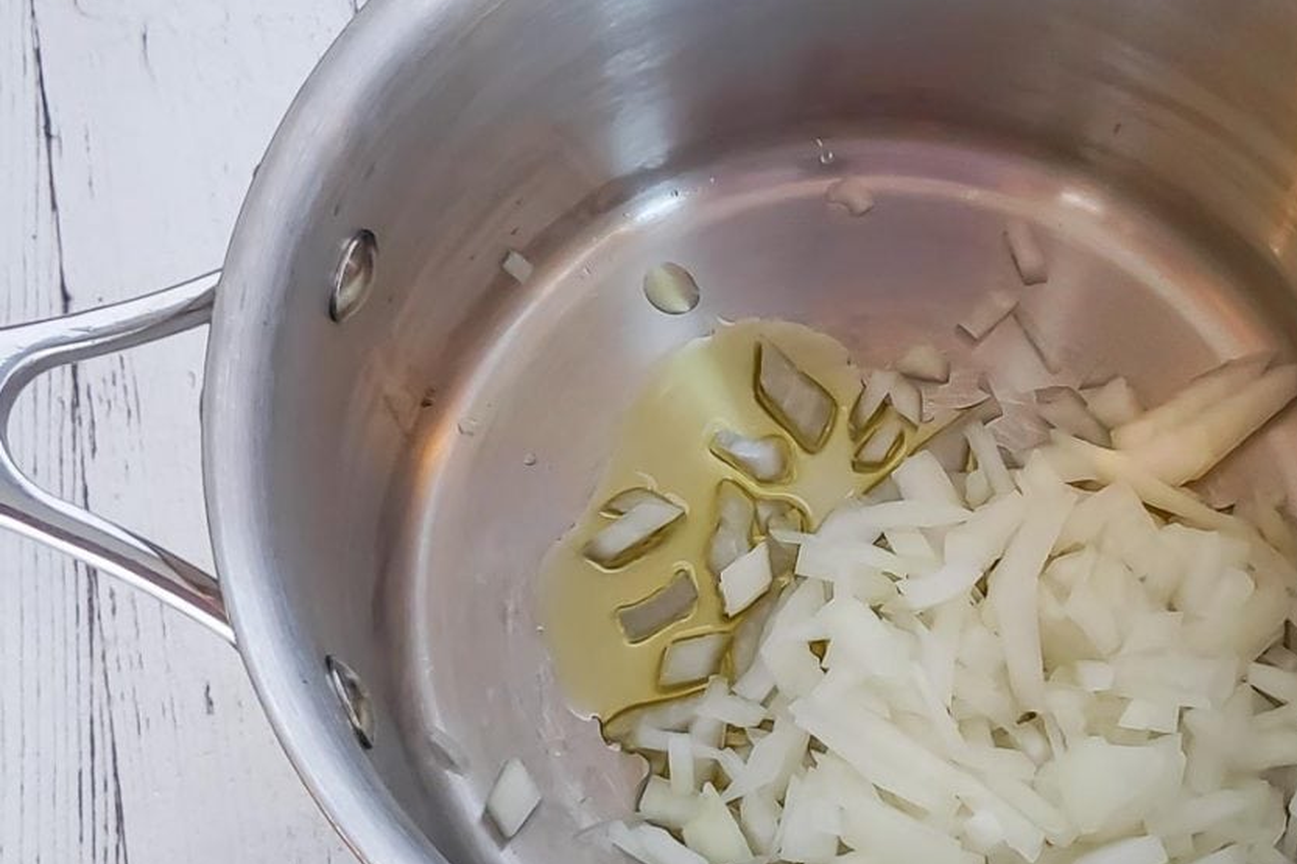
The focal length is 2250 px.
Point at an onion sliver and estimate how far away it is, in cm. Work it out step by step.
Position in the image: (793, 399)
Opposite edges: (759, 344), (822, 446)
Size in the image = √((822 − 759)² + (446 − 344)²) = 120 px
Physical size ≈ 2.1 cm
Depth = focal length × physical size / size in the image = 2250 × 2.1 / 120 = 39.4 cm
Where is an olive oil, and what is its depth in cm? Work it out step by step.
Position in the image: (690, 483)
Opposite edges: (562, 687), (811, 330)
Size in the image = √((811 − 562)² + (687 − 330)²) = 435 px
Physical size ≈ 7.5 cm
Depth = focal length × physical size / size in the image = 2250 × 7.5 / 435 = 38.8 cm
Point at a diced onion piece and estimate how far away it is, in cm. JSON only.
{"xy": [1215, 428], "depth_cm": 38.7}
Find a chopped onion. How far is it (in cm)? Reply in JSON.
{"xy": [1003, 724], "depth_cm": 35.9}
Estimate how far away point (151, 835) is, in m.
0.36
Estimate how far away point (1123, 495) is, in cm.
37.5
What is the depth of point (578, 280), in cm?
40.7
